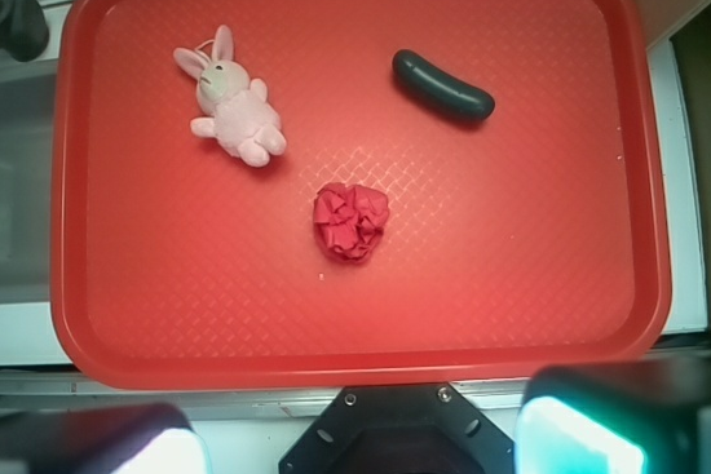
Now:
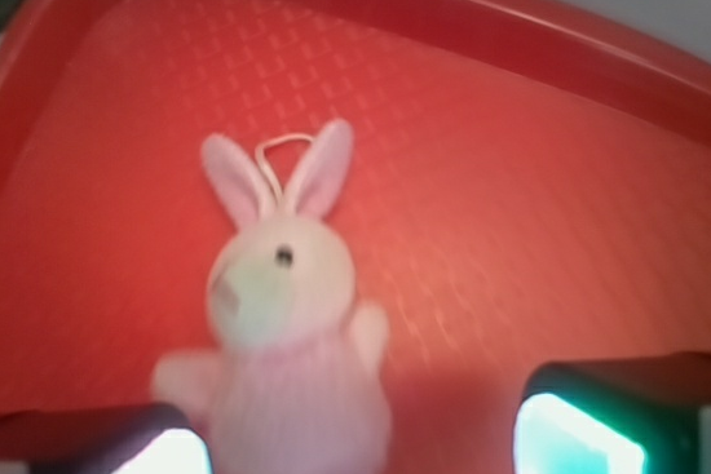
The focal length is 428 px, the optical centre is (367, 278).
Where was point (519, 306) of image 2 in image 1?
[320, 71]
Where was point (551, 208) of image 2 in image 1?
[321, 29]
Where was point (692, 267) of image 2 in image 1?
[388, 30]
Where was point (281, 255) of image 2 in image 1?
[218, 68]
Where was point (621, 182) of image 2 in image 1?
[347, 8]
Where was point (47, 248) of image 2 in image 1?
[123, 125]
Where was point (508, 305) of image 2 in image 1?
[316, 72]
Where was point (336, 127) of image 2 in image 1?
[221, 28]
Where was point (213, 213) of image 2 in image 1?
[187, 84]
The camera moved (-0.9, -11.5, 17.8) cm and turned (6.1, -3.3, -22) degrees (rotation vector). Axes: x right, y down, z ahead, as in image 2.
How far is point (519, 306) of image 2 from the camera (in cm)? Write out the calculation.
In image 1: (320, 71)
Lens distortion: small
Without the rotation = (320, 71) rotated by (-6.1, 3.3, 22) degrees = (415, 126)
Disparity in y = 126 - 306 = -180 px
Pixels from centre = 126 - 278 = -152 px
Depth = (focal length × move down - pixels from centre × move ahead) / disparity = (428 × (-11.5) - (-152) × 17.8) / (-180) = (-4922 - (-2705.6)) / (-180) = -2216.4 / (-180) = 12.3 cm
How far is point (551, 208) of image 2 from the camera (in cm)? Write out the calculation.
In image 1: (321, 29)
Lens distortion: too large to triangulate
Estimated depth ≈ 12.3 cm
